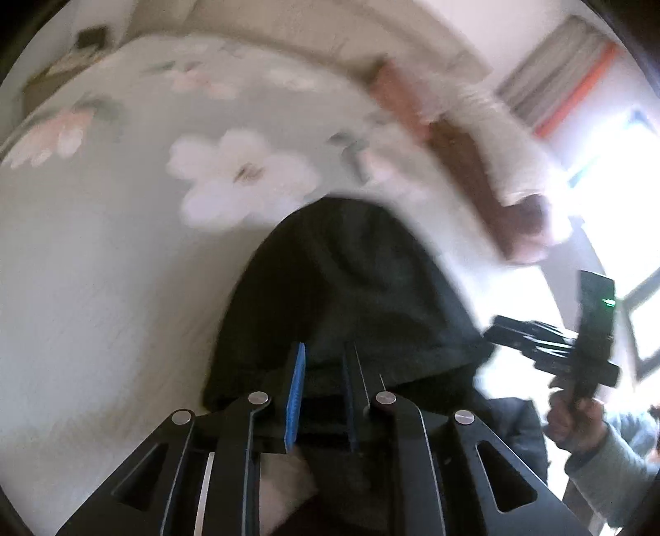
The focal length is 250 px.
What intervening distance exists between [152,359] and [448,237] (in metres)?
0.476

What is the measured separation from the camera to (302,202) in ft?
0.932

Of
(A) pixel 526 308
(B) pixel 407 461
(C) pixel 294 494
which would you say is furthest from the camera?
(A) pixel 526 308

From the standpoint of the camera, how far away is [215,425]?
0.066m

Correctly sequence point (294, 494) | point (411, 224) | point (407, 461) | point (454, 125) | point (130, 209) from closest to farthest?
1. point (407, 461)
2. point (294, 494)
3. point (130, 209)
4. point (411, 224)
5. point (454, 125)

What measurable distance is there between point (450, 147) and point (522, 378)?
726mm

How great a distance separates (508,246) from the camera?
0.572 m

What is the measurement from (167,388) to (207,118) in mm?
352

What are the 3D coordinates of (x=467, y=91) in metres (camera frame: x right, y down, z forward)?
(0.530, -0.705, 0.638)

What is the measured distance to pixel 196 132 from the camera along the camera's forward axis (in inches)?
10.39

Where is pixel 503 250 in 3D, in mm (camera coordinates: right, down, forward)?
(500, -83, 585)

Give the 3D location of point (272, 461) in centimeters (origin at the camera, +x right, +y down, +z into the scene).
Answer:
(-3.6, 12.2, 13.7)

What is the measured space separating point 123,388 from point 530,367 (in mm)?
637

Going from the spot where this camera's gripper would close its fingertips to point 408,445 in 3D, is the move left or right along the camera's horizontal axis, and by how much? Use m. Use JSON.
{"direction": "right", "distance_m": 0.022}

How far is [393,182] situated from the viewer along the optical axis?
1.433 feet

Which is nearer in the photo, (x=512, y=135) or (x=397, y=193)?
(x=397, y=193)

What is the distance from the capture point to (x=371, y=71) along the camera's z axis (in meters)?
0.887

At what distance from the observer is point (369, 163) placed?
0.434 m

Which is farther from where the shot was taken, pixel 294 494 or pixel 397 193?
pixel 397 193

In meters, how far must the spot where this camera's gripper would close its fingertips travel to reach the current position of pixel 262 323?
0.049

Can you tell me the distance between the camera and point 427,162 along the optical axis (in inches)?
25.87

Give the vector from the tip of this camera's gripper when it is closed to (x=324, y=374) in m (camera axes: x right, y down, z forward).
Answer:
(0.000, 0.023, 0.016)

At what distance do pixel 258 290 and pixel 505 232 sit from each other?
0.701 meters

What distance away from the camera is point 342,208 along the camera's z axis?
20.4cm

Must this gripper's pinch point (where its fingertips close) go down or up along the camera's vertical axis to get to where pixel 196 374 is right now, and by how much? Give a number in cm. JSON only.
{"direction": "down", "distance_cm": 2.9}

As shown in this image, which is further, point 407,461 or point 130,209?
point 130,209

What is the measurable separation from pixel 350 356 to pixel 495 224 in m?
0.715
